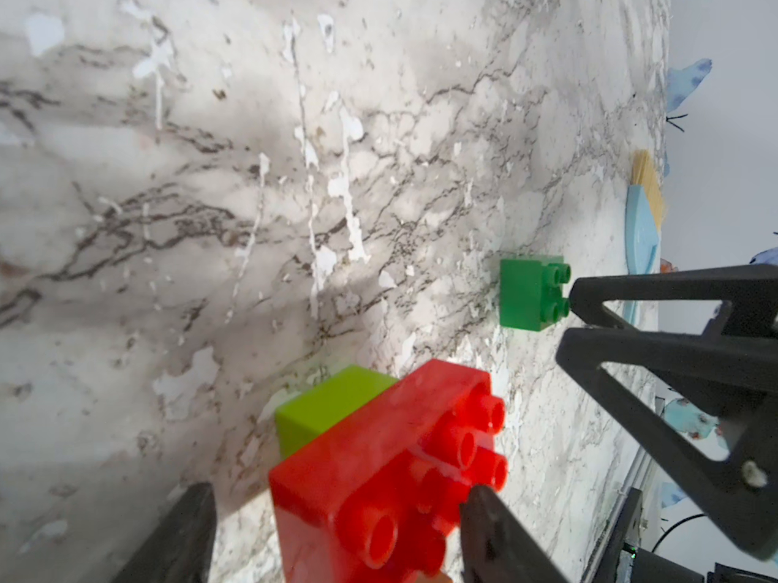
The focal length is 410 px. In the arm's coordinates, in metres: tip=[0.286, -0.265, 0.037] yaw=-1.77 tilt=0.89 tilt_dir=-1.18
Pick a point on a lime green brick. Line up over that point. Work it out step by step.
Lime green brick: at (306, 417)
Where the gripper would land: (334, 500)
Error right in the image: about 0.002 m
Error up in the image: about 0.015 m
Image right, in the arm's axes = (cos(yaw), sin(yaw)) = (cos(-1.77), sin(-1.77)) = (-0.198, -0.980)
Image up, in the arm's axes = (-sin(yaw), cos(yaw)) = (0.980, -0.198)
Move = error right * image right + error up * image up = 0.002 * (-0.198, -0.980) + 0.015 * (0.980, -0.198) = (0.014, -0.005) m
Goal = tip + move = (0.286, -0.265) + (0.014, -0.005) = (0.300, -0.270) m
Length of the move = sqrt(0.014^2 + (-0.005)^2) = 0.015 m
Lined up before the move (within 0.02 m)? 0.015 < 0.02, so yes
